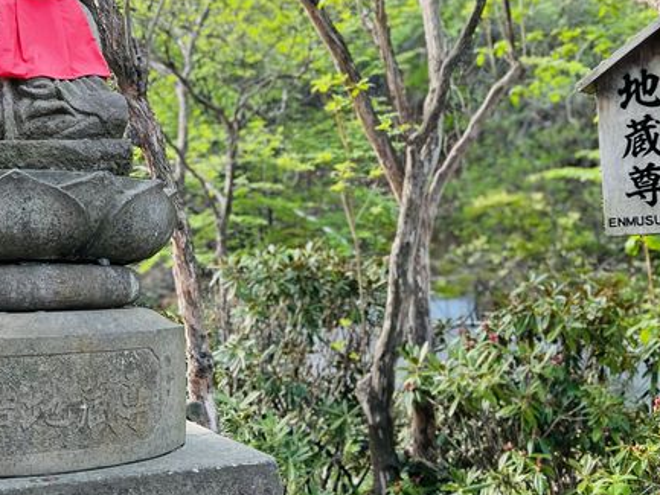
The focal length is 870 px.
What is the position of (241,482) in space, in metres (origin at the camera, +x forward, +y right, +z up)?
(2.96, -0.30, -0.79)

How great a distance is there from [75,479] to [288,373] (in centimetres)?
380

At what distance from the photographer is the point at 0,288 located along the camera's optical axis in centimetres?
289

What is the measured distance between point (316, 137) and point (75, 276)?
33.0 ft

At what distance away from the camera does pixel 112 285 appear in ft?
10.2

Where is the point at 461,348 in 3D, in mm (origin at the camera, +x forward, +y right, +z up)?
(5900, 875, -671)

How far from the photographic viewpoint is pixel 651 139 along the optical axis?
333cm

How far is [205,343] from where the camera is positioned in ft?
17.5

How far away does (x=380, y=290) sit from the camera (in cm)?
681

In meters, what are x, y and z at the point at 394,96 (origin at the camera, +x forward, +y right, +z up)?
(6.55, 0.48, 1.14)

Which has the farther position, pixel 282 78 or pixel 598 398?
pixel 282 78

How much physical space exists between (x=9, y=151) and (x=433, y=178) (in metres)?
4.29

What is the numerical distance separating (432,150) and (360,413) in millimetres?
2045

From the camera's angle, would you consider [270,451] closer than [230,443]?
No

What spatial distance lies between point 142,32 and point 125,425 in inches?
282

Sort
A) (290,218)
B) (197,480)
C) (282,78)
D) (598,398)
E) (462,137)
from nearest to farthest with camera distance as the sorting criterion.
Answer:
1. (197,480)
2. (598,398)
3. (462,137)
4. (282,78)
5. (290,218)

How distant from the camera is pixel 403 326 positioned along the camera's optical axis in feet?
20.1

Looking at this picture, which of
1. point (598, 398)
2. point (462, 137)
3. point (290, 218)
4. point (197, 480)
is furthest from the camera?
point (290, 218)

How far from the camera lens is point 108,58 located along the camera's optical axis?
5.11 metres

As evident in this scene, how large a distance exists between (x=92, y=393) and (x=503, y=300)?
3.92m

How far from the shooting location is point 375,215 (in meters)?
12.7

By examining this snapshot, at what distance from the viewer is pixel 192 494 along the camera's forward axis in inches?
113

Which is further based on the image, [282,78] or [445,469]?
[282,78]
